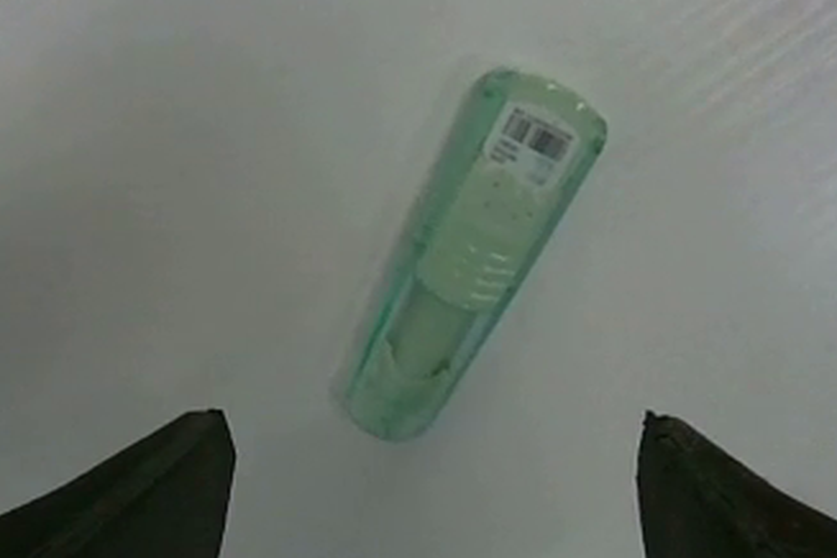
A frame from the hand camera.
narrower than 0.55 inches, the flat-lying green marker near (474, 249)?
No
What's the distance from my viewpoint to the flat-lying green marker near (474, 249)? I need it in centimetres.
20.6 centimetres
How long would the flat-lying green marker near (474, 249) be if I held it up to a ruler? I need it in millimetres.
84 millimetres
